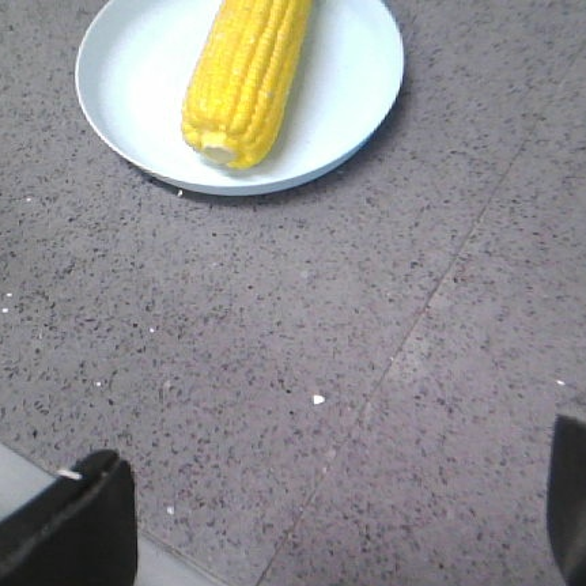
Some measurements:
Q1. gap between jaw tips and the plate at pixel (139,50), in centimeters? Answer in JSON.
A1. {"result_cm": 36.6}

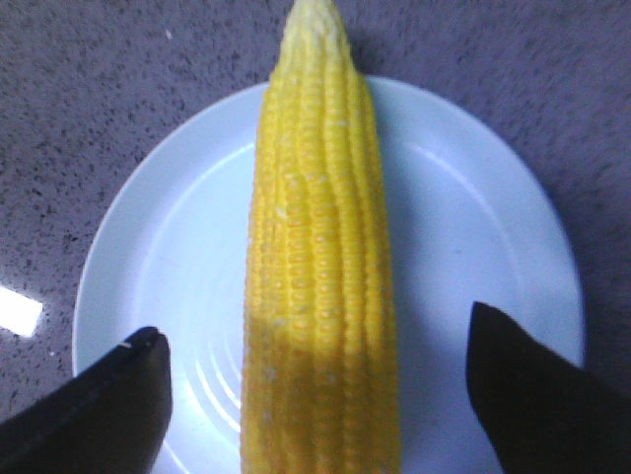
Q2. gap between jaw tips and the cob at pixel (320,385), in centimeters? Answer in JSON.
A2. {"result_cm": 1.9}

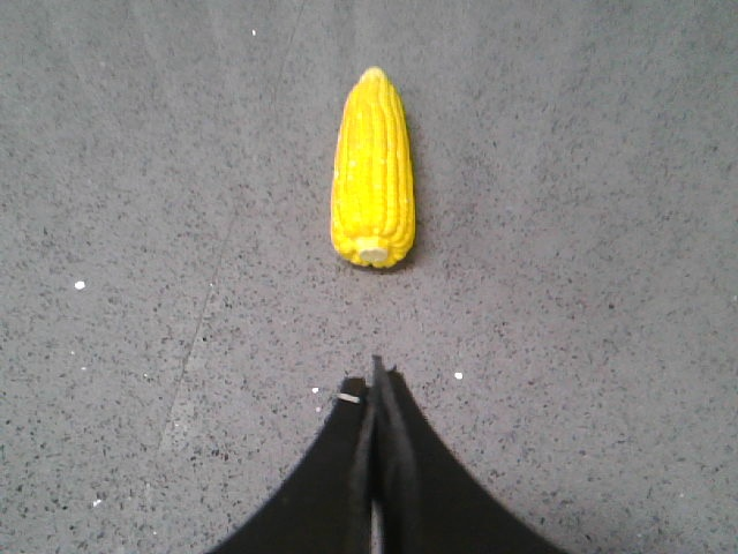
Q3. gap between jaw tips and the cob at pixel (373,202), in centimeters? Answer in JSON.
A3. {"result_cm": 22.2}

